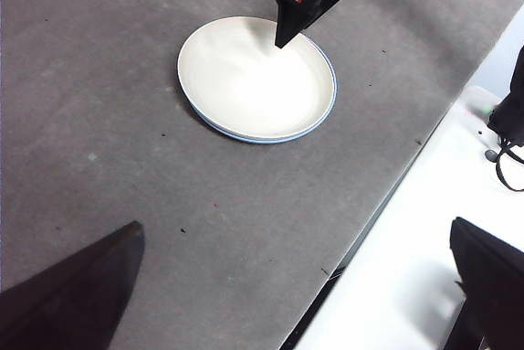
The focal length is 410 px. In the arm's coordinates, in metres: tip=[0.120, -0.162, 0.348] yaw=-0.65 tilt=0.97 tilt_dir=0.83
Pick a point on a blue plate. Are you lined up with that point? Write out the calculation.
Blue plate: pixel (326, 105)
Going straight down, the gripper lands: below the picture
Gap right in the picture ≈ 0.072 m
Gap up in the picture ≈ 0.288 m
Picture right, in the arm's axes = (cos(yaw), sin(yaw)) = (cos(-0.65), sin(-0.65)) = (0.796, -0.605)
Picture up, in the arm's axes = (-sin(yaw), cos(yaw)) = (0.605, 0.796)
Move = gap right * picture right + gap up * picture up = 0.072 * (0.796, -0.605) + 0.288 * (0.605, 0.796) = (0.232, 0.186) m
Goal = tip + move = (0.120, -0.162) + (0.232, 0.186) = (0.352, 0.024) m
Distance to move = sqrt(0.232^2 + 0.186^2) = 0.297 m
Lined up (within 0.02 m)? 0.297 >= 0.02, so no
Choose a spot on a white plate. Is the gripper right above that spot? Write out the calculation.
White plate: pixel (256, 80)
Going straight down, the gripper lands: below the picture
Gap right in the picture ≈ -0.020 m
Gap up in the picture ≈ 0.329 m
Picture right, in the arm's axes = (cos(yaw), sin(yaw)) = (cos(-0.65), sin(-0.65)) = (0.796, -0.605)
Picture up, in the arm's axes = (-sin(yaw), cos(yaw)) = (0.605, 0.796)
Move = gap right * picture right + gap up * picture up = -0.020 * (0.796, -0.605) + 0.329 * (0.605, 0.796) = (0.183, 0.274) m
Goal = tip + move = (0.120, -0.162) + (0.183, 0.274) = (0.303, 0.112) m
Distance to move = sqrt(0.183^2 + 0.274^2) = 0.329 m
Lined up (within 0.02 m)? 0.329 >= 0.02, so no
